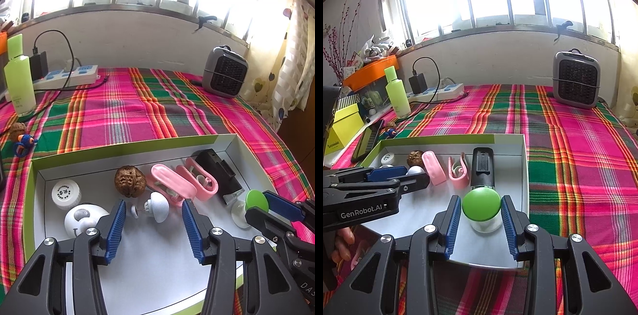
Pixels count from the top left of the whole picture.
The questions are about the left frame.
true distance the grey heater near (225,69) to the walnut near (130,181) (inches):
14
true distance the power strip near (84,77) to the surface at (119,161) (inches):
10
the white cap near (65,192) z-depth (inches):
4
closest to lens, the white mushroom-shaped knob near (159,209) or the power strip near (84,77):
white mushroom-shaped knob
